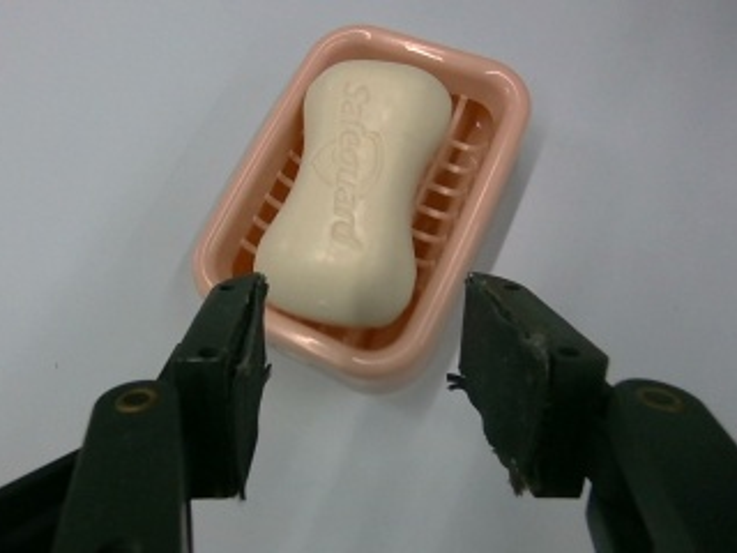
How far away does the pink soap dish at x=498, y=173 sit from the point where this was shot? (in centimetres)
Roughly 17.1 centimetres.
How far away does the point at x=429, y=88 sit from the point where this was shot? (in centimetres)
Roughly 17.0 centimetres.
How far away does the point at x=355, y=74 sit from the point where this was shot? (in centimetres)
Roughly 16.8 centimetres.
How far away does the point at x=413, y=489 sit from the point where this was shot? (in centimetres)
Roughly 17.1 centimetres.
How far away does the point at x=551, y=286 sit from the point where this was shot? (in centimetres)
Roughly 19.1 centimetres.
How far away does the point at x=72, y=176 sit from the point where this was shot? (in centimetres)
Roughly 22.1 centimetres.
